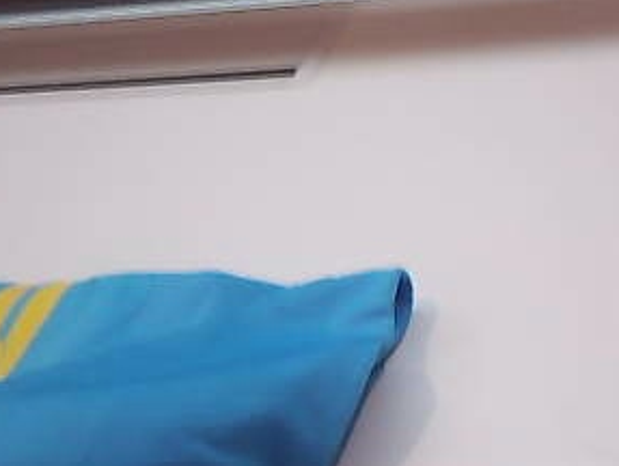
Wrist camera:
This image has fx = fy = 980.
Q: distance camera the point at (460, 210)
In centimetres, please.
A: About 49.1 cm from the camera.
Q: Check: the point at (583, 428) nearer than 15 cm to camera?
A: No.
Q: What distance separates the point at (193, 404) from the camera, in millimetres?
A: It's roughly 312 mm from the lens.
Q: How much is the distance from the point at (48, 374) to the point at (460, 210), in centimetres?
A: 22.4 cm or so.
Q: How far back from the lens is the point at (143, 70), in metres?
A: About 0.739 m from the camera.
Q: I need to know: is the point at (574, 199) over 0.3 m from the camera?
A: Yes.
